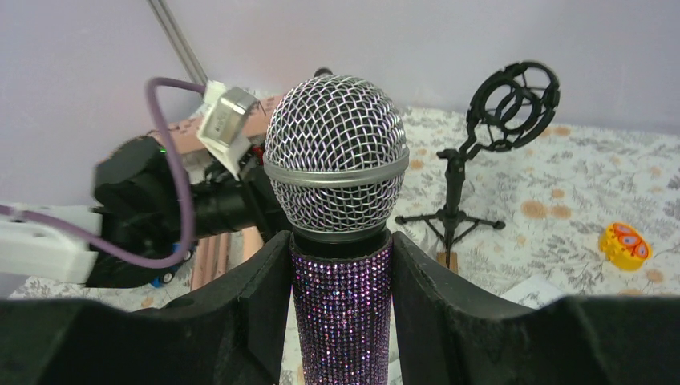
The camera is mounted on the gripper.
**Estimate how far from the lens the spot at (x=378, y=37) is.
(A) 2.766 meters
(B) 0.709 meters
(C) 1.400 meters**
B

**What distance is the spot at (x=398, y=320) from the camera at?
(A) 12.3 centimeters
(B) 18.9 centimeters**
A

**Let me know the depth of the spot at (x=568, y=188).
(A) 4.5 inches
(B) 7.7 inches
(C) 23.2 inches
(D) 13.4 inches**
C

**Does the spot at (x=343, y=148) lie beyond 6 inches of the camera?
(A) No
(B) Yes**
A

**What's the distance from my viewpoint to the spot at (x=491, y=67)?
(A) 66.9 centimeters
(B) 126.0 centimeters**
A

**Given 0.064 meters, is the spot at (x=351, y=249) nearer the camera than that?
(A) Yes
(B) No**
B

